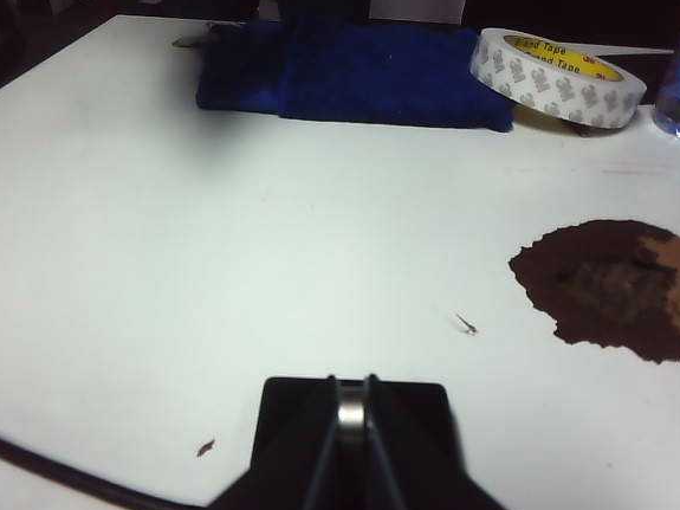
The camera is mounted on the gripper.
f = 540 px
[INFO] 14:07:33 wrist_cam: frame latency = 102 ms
1. Distance from camera: which is greater, the point located at (351, 413) or the surface at (182, 159)?
the surface at (182, 159)
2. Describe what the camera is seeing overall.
The camera looks across a white tabletop with a dark gripper at the bottom edge. A blue cloth and a roll of tape lie toward the back, and a ragged brown patch is on the right. A dark cable crosses the lower left corner, and a few small bits of debris are scattered on the surface.
3. Work out how far the surface at (503, 335) is from the point located at (351, 413). (in centimetres) Roughly is fine.
13 cm
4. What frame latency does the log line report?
102 ms
5. how far is it the surface at (304, 113) to the surface at (483, 51)
(in centimetres) Roughly is fine.
13 cm
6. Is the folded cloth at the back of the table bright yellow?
No, the cloth at the back is dark blue.
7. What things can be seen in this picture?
A white tabletop, a blue cloth, a roll of tape, a ragged brown patch, a black cable, small bits of debris, part of a clear bluish object at the right edge and the dark gripper.
